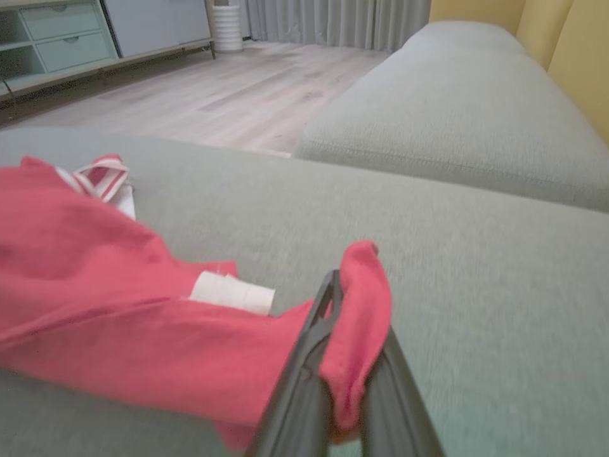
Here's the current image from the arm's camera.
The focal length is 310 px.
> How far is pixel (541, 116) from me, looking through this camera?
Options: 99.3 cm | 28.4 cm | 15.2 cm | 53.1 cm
53.1 cm
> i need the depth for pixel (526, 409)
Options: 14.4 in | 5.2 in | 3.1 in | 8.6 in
5.2 in
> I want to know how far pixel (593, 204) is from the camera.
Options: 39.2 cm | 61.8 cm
39.2 cm
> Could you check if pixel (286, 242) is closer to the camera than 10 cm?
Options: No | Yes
No
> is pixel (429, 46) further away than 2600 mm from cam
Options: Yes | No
No
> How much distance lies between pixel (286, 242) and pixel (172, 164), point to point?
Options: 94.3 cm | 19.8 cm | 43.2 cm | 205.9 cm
19.8 cm
